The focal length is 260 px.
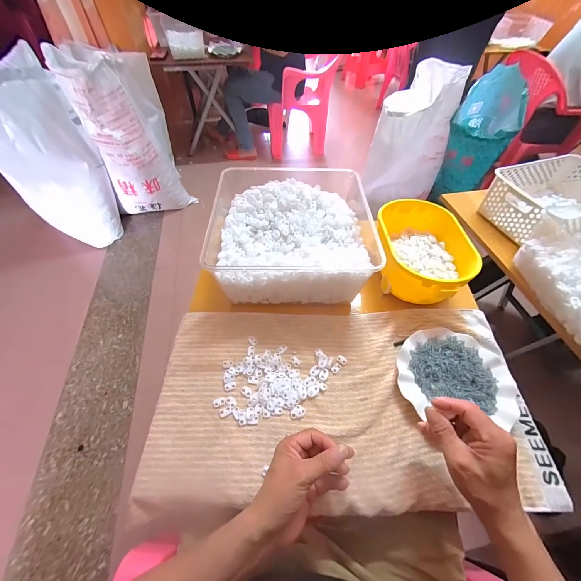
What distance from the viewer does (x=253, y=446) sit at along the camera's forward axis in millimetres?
392

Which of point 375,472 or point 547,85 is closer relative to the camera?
point 375,472

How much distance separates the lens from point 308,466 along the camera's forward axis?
12.04 inches

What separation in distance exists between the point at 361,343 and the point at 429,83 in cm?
124.2

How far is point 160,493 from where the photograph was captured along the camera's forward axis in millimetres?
366

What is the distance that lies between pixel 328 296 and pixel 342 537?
1.259 feet

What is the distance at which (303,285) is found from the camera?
47.6cm

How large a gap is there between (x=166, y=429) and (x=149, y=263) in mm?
1067

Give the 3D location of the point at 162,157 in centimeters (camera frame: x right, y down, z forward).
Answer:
(-66.7, -69.3, 136.9)

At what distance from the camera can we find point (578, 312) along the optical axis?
0.487 m

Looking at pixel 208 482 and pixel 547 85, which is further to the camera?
pixel 547 85

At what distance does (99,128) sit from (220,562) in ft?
4.914

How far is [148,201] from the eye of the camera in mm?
1424

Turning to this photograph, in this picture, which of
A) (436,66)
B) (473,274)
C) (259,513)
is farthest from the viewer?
(436,66)

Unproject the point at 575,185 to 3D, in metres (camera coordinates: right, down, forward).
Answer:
(0.799, -0.295, 0.737)

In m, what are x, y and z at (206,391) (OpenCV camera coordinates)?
(-0.140, 0.168, 0.438)

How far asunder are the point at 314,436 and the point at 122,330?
986mm

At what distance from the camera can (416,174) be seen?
1282mm

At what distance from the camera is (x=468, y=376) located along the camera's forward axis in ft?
1.461

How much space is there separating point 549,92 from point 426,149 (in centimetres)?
67.0

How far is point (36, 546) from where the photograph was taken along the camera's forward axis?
0.663 metres

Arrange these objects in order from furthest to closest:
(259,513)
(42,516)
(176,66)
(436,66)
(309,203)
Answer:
1. (176,66)
2. (436,66)
3. (42,516)
4. (309,203)
5. (259,513)

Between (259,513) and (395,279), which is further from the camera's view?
(395,279)
